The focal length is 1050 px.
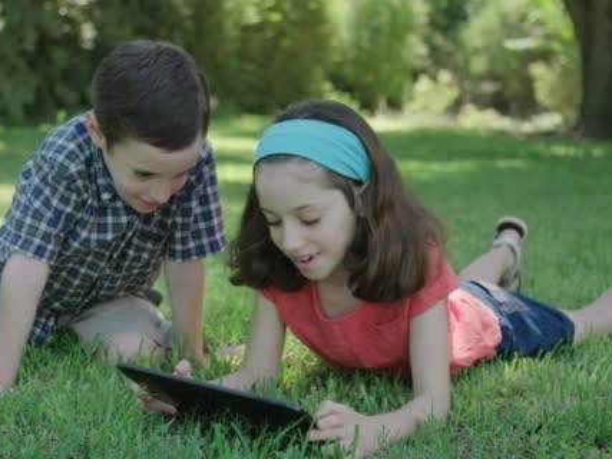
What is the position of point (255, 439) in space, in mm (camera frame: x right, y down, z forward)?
(-111, 465, 2322)

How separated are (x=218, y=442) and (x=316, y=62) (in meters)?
19.3

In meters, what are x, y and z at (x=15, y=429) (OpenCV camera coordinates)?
(-0.66, 0.45, 2.36)

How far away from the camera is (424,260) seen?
2.64 meters

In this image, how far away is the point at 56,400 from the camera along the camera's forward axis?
2.53 meters

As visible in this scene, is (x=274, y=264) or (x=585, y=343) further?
(x=585, y=343)

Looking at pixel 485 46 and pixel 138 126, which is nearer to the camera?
pixel 138 126

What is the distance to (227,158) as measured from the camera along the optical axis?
34.4 ft

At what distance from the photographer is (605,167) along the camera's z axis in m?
10.4

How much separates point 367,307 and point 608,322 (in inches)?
46.5

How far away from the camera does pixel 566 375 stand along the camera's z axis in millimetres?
2930

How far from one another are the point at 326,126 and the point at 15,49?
11694 mm

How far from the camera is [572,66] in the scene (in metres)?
19.2

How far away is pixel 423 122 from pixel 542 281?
16.4m

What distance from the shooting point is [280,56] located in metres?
20.4

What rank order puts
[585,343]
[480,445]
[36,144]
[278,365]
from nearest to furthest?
[480,445], [278,365], [585,343], [36,144]

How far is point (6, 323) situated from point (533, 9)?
23567mm

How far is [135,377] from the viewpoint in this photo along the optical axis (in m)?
2.34

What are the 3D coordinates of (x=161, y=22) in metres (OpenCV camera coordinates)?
(-2.24, -3.21, 16.17)

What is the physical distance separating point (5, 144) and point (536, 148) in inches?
243

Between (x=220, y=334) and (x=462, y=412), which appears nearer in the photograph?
(x=462, y=412)

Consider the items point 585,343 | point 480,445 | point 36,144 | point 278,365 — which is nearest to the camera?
point 480,445

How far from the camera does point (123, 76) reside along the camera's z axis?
271cm
